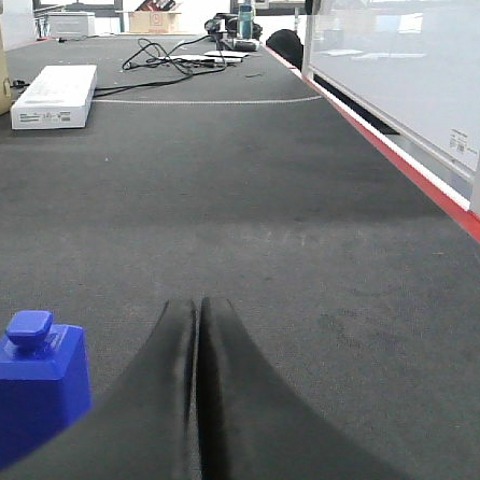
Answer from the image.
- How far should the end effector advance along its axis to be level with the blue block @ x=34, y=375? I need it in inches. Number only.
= 4.9
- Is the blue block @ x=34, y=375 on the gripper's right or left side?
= left
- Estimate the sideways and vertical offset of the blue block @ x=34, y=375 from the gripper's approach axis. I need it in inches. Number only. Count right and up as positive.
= (-3.3, -4.3)
